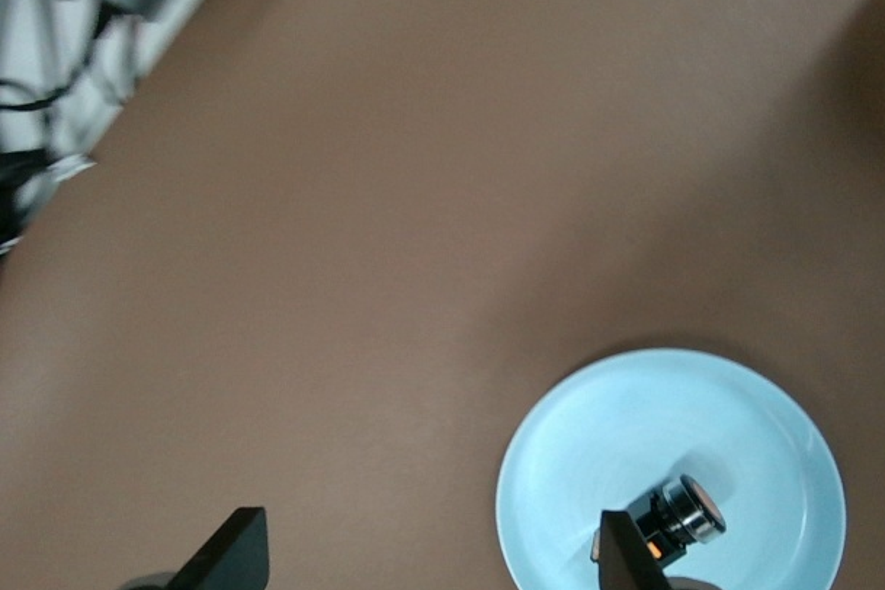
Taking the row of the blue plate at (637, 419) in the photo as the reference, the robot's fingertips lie below it.
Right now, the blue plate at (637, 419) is 18.3 cm from the gripper tips.
